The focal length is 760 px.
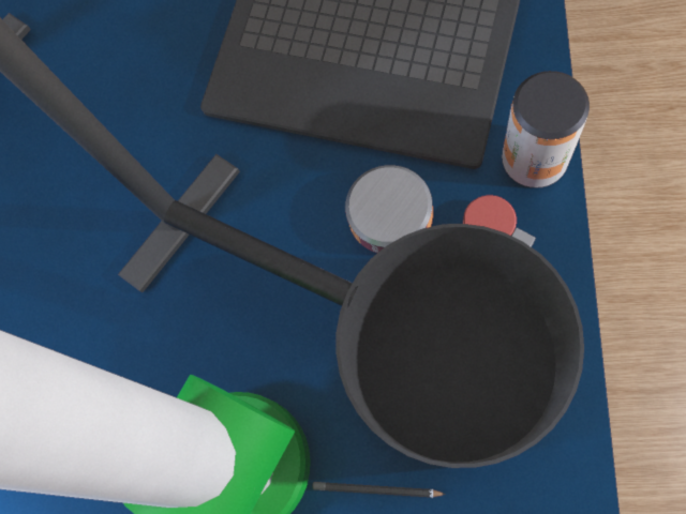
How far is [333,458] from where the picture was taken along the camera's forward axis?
709mm

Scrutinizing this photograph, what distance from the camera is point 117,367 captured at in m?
0.759

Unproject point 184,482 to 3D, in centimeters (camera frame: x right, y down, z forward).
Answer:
(-10.6, 15.2, 51.4)

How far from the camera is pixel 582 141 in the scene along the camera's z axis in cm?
150.5

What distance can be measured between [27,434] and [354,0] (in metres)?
0.614

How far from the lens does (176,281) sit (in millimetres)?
777

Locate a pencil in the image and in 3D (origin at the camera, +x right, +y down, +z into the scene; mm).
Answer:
(375,489), at (30, 213, 690)

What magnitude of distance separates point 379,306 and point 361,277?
106mm

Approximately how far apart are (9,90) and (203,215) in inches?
14.66

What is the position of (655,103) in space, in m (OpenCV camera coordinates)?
(0.632, -0.311, 1.509)

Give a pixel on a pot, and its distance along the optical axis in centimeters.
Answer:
[441,336], 72.4 centimeters

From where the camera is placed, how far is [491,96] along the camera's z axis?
77.9cm

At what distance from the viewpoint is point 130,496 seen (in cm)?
47.8

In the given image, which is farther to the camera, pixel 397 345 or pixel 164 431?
pixel 397 345

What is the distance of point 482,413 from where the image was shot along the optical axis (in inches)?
27.54

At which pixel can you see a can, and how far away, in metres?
(543, 127), 0.645 metres

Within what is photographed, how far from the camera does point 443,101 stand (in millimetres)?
784

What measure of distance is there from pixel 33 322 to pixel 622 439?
102.1 cm

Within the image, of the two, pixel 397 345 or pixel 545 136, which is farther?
pixel 397 345

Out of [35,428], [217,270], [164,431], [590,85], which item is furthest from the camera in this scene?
[590,85]
